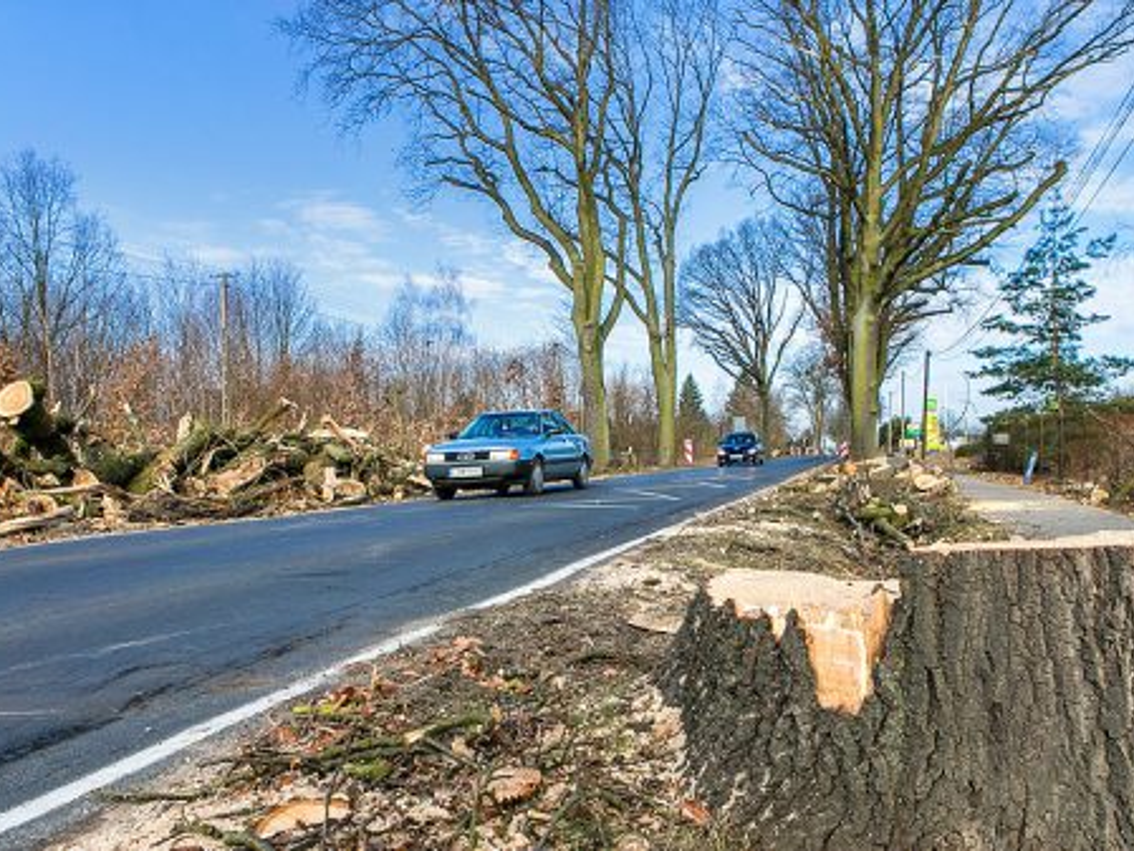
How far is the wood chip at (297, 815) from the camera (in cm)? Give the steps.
Endpoints: (254, 826), (348, 802)
Physical size ≈ 24.9 cm
Size in pixels = √((348 - 254)² + (826 - 802)²) = 97 px
Focal length ≈ 880 px
Depth = focal length × physical size / size in pixels = 880 × 24.9 / 97 = 225.9 cm
